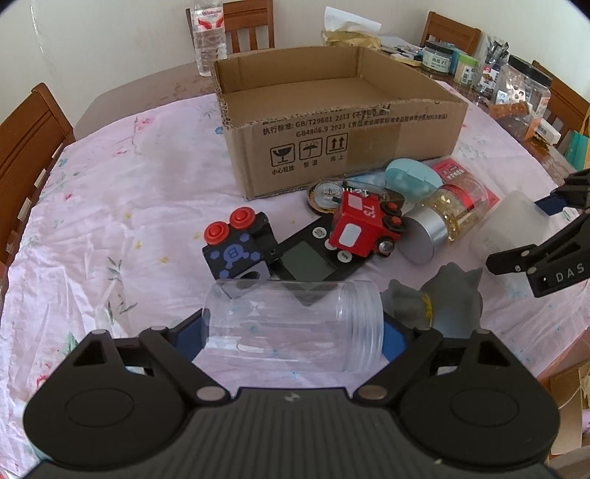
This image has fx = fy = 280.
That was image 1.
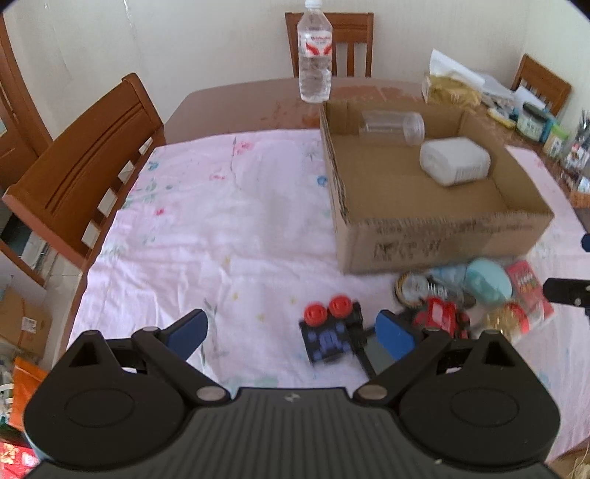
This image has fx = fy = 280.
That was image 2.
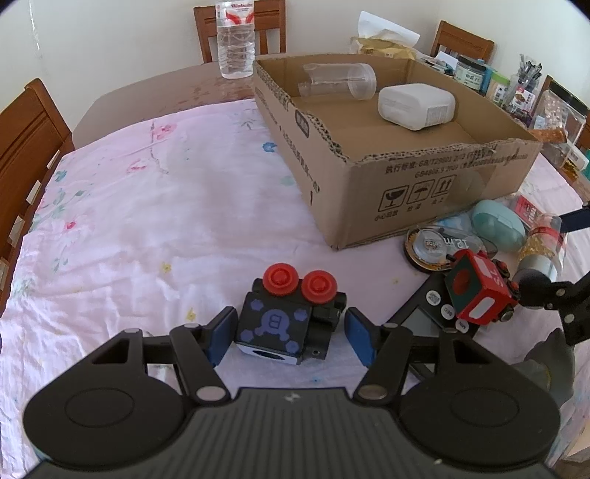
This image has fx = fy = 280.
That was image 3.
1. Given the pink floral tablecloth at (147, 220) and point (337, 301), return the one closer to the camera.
point (337, 301)
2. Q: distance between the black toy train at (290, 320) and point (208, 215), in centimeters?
11.7 centimetres
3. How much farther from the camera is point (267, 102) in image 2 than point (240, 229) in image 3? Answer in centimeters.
31.4 centimetres
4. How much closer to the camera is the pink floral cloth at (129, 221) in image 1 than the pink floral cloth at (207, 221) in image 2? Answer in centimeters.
8.8 centimetres
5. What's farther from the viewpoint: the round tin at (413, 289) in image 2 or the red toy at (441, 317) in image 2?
the round tin
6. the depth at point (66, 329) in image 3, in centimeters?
14.2 centimetres
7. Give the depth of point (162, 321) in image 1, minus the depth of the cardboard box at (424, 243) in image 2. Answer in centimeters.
-4.8 centimetres
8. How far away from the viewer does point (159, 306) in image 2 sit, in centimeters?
25.1 centimetres
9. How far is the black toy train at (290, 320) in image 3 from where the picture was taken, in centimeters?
12.9 centimetres
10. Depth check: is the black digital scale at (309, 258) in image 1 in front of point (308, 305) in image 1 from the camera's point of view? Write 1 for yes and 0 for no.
0
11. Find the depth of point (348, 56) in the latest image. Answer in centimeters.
29.7 centimetres
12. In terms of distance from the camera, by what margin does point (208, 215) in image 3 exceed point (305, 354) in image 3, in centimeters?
7.1 centimetres
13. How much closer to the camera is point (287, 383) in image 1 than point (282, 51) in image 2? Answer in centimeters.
89.2 centimetres
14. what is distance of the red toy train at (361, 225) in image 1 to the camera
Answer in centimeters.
17.3 centimetres
